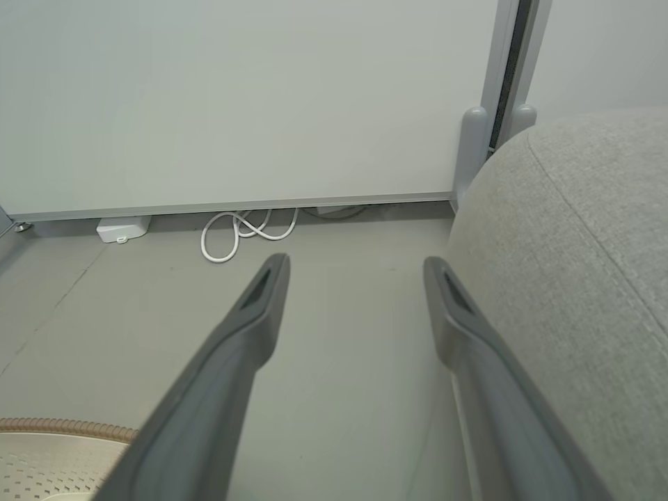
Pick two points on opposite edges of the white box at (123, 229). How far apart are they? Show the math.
Actual span ≈ 10.1 cm
Endpoints: (97, 231), (147, 228)
Span in pixels = √((147 − 97)² + (231 − 228)²) = 50 px
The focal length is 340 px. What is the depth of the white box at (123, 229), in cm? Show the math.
Distance from the camera = focal length × actual span / span in pixels = 340 × 10.1 / 50 = 68.7 cm
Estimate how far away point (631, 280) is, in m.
0.150
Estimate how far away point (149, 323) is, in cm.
56.2
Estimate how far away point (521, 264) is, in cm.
20.9
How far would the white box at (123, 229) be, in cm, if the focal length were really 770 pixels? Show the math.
Distance from the camera = focal length × actual span / span in pixels = 770 × 10.1 / 50 = 155.5 cm
